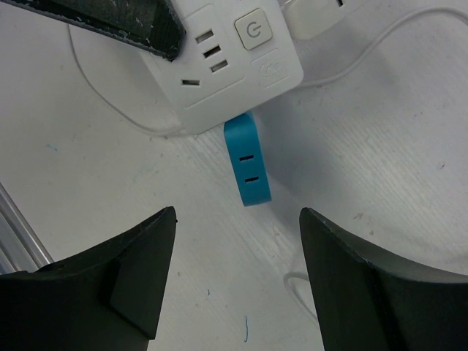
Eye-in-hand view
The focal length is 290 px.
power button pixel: [252, 31]
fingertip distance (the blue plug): 0.03 m
